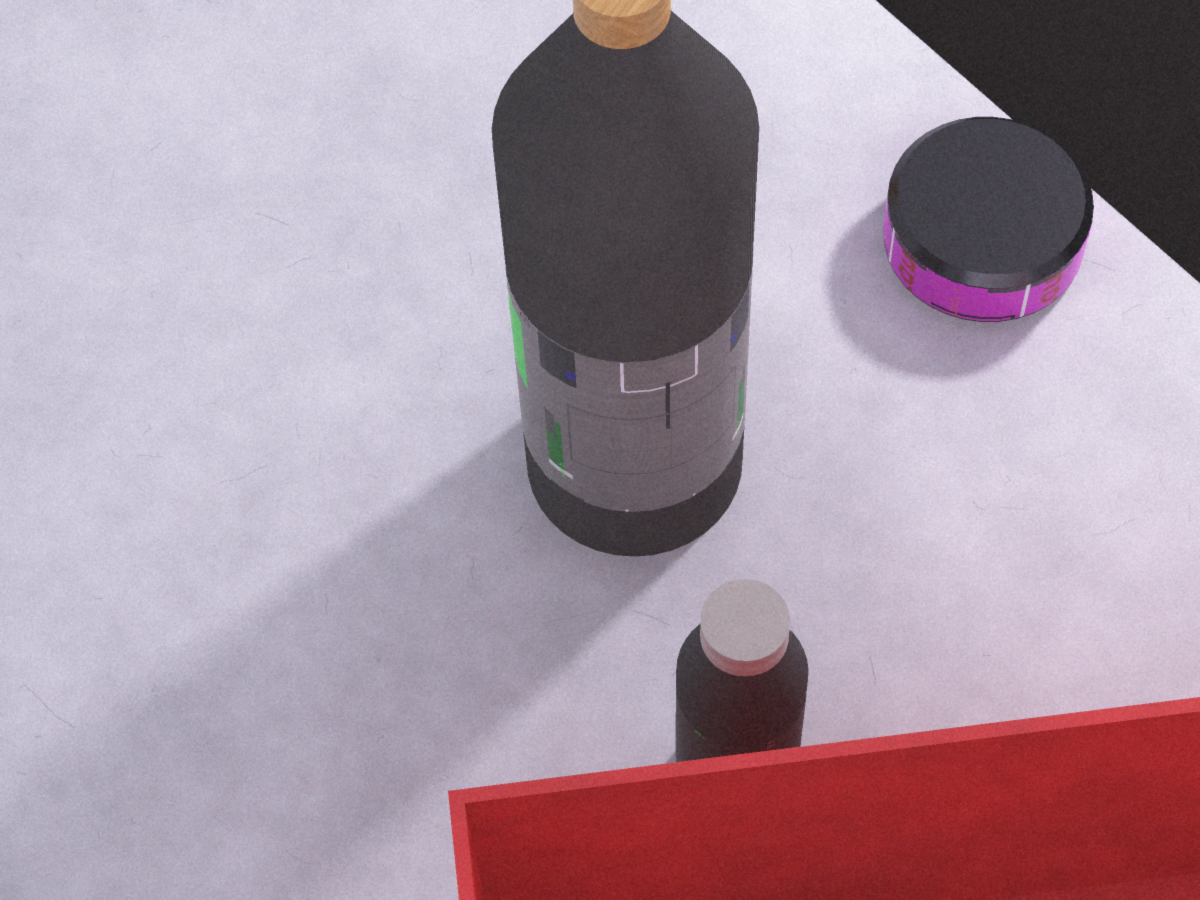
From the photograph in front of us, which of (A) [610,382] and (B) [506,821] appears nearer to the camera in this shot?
(B) [506,821]

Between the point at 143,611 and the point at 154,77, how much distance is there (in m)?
0.261

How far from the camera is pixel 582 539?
1.034 metres

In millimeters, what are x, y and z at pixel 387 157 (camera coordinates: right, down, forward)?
(-93, -127, 1129)

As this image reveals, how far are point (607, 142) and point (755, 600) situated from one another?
0.166 m

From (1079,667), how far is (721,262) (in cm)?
25.1

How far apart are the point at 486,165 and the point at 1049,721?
0.420 meters

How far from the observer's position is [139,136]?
113.8 centimetres

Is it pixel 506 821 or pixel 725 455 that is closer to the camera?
pixel 506 821

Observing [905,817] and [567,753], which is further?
[567,753]

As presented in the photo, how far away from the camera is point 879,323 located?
42.66 inches

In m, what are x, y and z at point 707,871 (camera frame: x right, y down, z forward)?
(0.037, 0.145, 0.894)

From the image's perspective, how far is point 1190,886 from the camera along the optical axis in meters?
0.962

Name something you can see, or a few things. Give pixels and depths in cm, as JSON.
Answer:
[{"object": "bottle", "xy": [740, 676], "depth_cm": 87.6}]

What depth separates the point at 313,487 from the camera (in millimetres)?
1054

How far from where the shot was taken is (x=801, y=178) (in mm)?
1119

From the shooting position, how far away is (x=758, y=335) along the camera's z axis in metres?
1.082

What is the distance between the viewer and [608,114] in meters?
0.806
